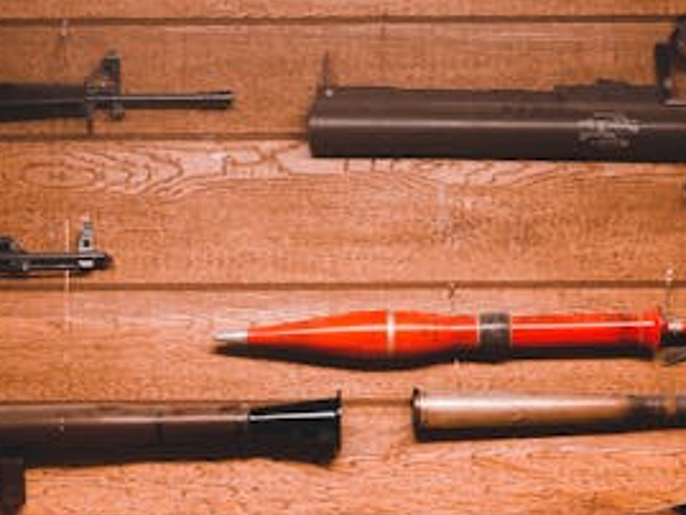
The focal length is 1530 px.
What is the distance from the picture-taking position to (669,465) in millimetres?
3300

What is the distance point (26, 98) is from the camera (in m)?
3.23

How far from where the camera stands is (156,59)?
3312 mm

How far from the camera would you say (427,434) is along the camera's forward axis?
3268mm

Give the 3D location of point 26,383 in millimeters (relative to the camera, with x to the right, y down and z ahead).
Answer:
(-672, 269, 3200)

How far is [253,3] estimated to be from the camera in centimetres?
333

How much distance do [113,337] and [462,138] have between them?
855 mm

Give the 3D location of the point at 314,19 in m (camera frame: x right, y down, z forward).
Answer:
(-0.06, -0.52, 3.35)

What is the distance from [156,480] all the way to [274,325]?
41cm

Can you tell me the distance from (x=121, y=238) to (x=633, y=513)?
1.23 metres

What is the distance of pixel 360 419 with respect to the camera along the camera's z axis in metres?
3.27

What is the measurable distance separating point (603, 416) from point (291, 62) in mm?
1002

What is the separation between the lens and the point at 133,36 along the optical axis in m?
3.31

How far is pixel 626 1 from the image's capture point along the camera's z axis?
3416 mm

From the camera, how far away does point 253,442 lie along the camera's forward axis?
10.5 ft

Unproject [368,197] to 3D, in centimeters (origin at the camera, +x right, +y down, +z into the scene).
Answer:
(5, -13, 332)

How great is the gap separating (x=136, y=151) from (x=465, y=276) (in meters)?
0.76

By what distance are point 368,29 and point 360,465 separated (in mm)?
946
